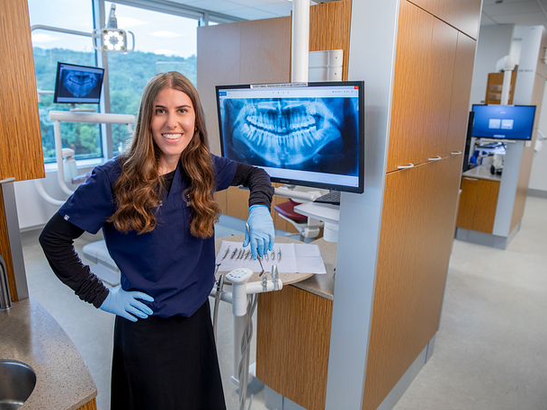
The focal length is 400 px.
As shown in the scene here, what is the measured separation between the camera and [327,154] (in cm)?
140

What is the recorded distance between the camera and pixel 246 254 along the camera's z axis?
67.1 inches

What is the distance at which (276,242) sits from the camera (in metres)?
1.92

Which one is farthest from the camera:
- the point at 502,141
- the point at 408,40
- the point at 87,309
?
the point at 502,141

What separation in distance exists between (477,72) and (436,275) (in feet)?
17.7

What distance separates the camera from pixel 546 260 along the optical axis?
4.10m

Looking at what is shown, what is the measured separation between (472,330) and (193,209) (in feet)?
7.93

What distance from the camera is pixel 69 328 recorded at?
8.59ft

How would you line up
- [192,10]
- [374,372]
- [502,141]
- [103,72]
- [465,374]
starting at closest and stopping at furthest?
[374,372]
[465,374]
[103,72]
[502,141]
[192,10]

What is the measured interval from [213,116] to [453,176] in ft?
9.76

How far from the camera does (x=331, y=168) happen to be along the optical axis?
1.41 metres

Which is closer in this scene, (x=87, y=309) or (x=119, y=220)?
(x=119, y=220)

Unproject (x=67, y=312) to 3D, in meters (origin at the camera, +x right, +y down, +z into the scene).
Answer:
(-1.44, 0.75, 2.82)

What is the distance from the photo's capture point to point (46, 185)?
4.11 m

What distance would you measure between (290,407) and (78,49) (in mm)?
4277

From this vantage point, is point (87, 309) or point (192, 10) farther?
point (192, 10)

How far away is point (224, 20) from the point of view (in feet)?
20.1

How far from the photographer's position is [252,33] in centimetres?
411

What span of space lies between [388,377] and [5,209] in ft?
5.62

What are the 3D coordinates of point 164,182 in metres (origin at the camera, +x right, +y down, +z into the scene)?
(-0.33, -0.07, 1.20)

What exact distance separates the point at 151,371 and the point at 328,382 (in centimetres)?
80

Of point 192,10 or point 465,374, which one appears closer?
point 465,374

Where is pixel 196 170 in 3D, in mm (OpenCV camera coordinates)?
(-235, -106, 1230)
